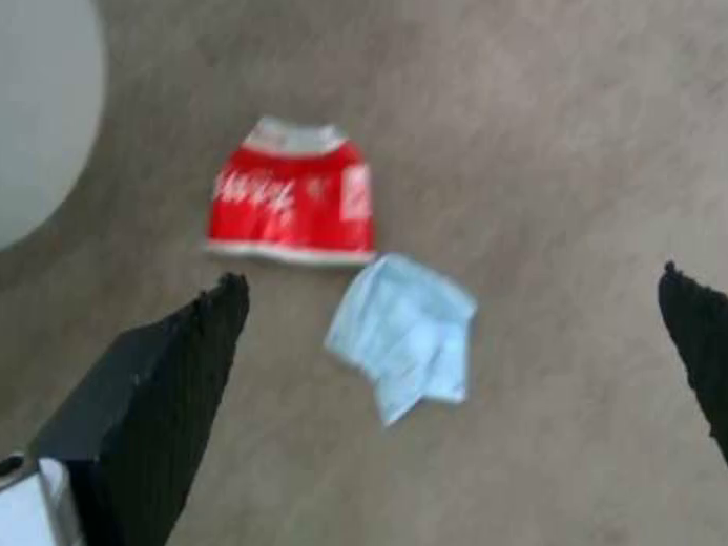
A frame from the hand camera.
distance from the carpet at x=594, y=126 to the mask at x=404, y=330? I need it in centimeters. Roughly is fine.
28 centimeters
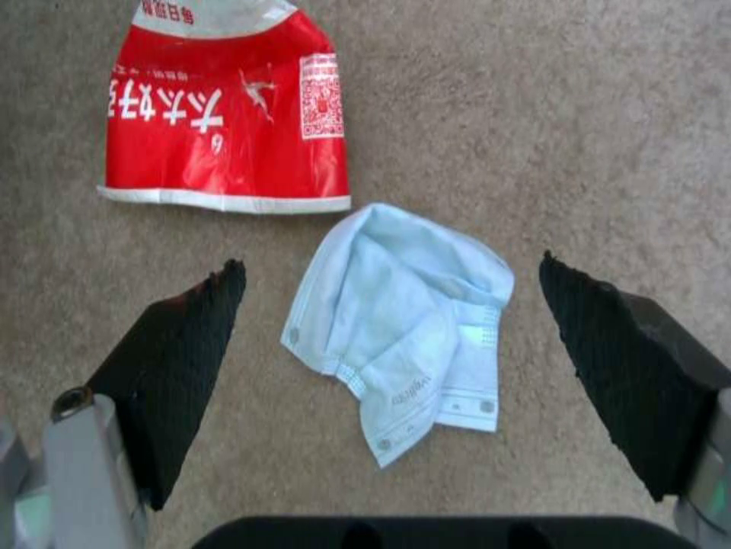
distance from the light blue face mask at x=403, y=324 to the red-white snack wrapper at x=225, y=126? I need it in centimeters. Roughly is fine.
15 centimeters
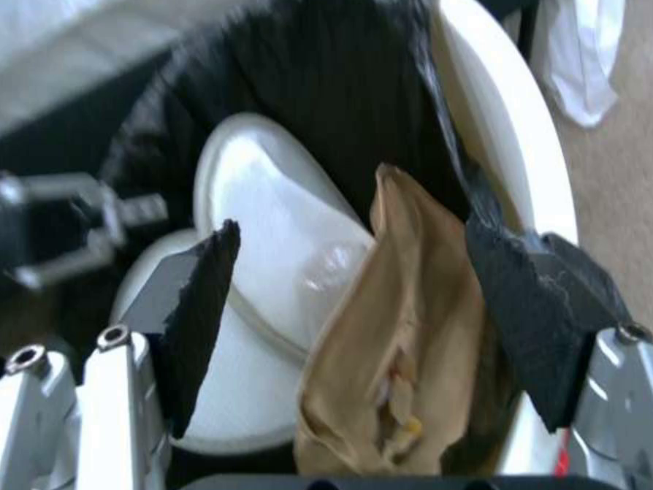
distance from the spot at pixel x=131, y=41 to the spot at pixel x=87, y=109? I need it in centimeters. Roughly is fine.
8 centimeters
